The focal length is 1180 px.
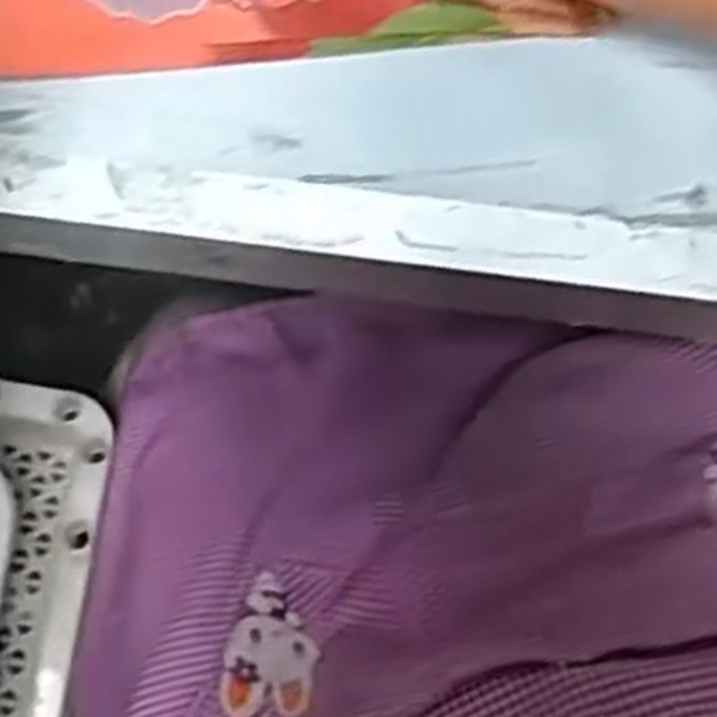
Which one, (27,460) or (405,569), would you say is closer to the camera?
(405,569)

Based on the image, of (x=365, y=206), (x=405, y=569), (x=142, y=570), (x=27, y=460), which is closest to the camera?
(x=365, y=206)

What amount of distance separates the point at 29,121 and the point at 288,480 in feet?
0.67

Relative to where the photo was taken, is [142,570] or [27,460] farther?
[27,460]

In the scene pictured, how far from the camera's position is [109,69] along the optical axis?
419 millimetres

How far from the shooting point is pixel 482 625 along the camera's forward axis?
40.8cm

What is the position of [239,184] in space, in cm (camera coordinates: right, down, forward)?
(-4.2, -6.2, 41.4)

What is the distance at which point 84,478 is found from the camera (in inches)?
23.30

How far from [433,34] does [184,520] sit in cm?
25.1

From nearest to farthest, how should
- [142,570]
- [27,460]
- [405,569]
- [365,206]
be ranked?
[365,206] → [405,569] → [142,570] → [27,460]

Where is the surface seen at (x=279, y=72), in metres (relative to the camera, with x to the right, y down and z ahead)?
(-0.029, -0.105, 0.423)

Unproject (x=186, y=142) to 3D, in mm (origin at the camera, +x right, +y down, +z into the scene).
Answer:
(-62, -78, 417)

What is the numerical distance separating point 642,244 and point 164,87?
0.585ft

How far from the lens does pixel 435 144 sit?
16.34 inches

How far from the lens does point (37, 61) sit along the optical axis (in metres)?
0.41

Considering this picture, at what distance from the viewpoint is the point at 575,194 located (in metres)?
0.41

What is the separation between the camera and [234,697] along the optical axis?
0.44 metres

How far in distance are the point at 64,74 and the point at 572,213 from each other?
0.19 m

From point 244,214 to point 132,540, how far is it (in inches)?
8.22

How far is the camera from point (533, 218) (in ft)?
1.35

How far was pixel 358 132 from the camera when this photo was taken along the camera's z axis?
41.9 cm

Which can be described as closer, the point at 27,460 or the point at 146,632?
the point at 146,632

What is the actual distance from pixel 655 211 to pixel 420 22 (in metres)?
0.11
